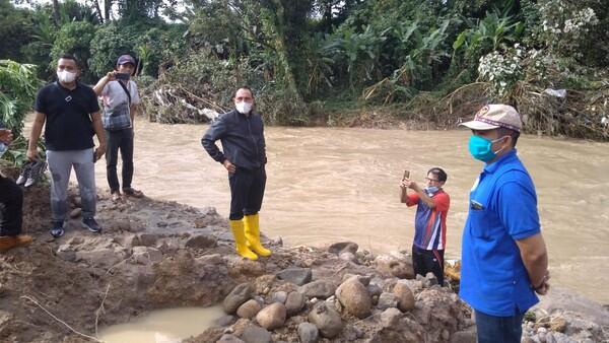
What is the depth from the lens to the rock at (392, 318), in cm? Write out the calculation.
Edges: (380, 314), (402, 314)
Real span parallel to the image plane ≈ 14.1 cm
Apparent span = 402 − 380 = 22 px
Focal length ≈ 530 px
Distance from the camera = focal length × real span ÷ apparent span = 530 × 14.1 ÷ 22 = 339.7 cm
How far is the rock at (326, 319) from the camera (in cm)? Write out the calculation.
Edges: (314, 304), (339, 334)
Real span parallel to the image plane ≈ 24.2 cm
Apparent span = √((339 − 314)² + (334 − 304)²) = 39 px
Distance from the camera = focal length × real span ÷ apparent span = 530 × 24.2 ÷ 39 = 328.9 cm
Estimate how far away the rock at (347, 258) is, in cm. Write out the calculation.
Edges: (338, 254), (358, 259)
Real span parallel to the image plane ≈ 18.8 cm
Apparent span = √((358 − 338)² + (259 − 254)²) = 21 px
Distance from the camera = focal length × real span ÷ apparent span = 530 × 18.8 ÷ 21 = 474.5 cm
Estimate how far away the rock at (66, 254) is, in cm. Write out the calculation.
Edges: (56, 253), (75, 253)
Real span parallel to the image plane ≈ 15.9 cm
Apparent span = 75 − 56 = 19 px
Distance from the camera = focal length × real span ÷ apparent span = 530 × 15.9 ÷ 19 = 443.5 cm
